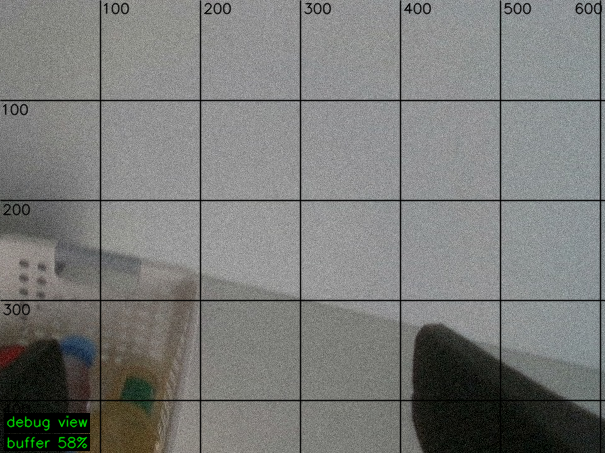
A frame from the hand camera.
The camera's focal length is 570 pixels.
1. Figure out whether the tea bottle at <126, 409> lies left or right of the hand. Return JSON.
{"value": "left"}
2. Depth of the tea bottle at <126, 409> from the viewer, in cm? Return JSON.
{"value_cm": 46.0}
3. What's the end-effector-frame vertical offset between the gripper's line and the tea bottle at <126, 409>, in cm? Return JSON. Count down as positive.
{"down_cm": 23.6}
